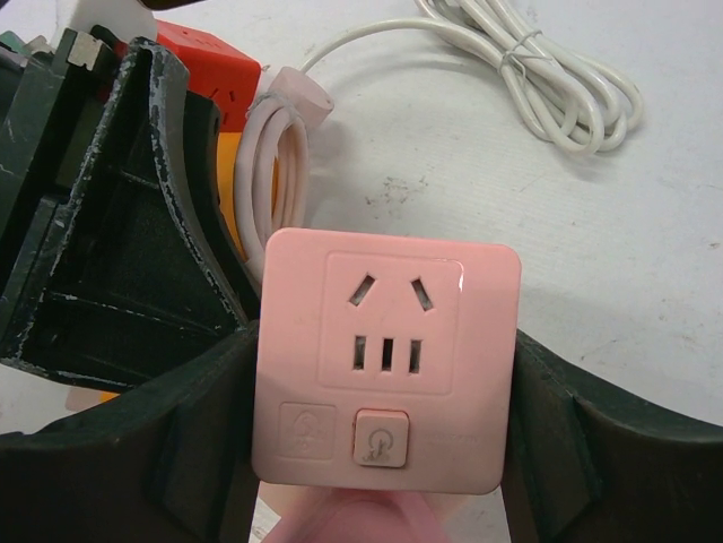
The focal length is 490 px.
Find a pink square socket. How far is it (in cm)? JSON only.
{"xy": [390, 321], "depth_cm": 10.6}
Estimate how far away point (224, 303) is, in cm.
15.5
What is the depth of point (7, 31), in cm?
42.9
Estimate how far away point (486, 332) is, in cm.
10.7
